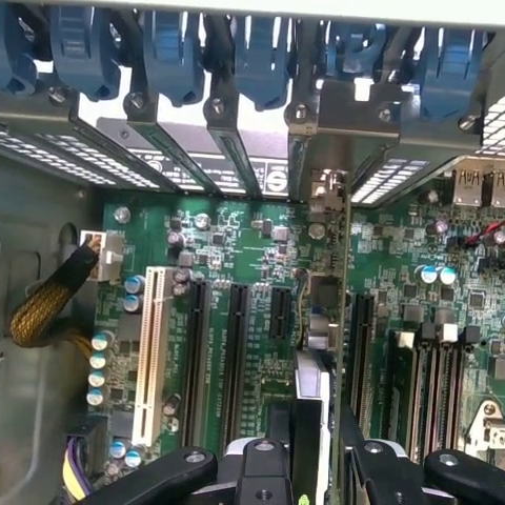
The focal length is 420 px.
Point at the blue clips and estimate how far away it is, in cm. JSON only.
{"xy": [174, 54], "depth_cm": 8.8}
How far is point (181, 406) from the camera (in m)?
0.21
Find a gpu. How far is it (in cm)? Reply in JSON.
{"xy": [327, 300], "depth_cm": 15.5}
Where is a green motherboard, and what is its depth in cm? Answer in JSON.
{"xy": [237, 242], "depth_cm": 21.2}
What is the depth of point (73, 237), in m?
0.20
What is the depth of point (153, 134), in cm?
11.4
